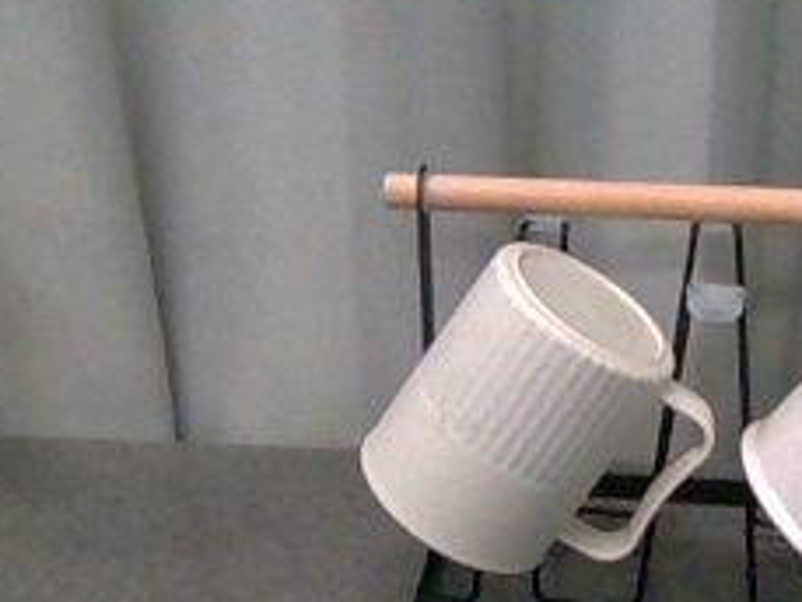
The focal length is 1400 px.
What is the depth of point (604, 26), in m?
0.606
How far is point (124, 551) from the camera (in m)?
0.628
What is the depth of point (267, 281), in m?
0.673
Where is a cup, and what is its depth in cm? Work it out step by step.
Pixel: (509, 418)
Opposite edges: (455, 561), (637, 304)
Size in the image = √((637 - 455)² + (561 - 304)²) = 315 px
Physical size ≈ 11.5 cm
Distance from the camera = focal length × physical size / size in the image = 1400 × 11.5 / 315 = 51.1 cm
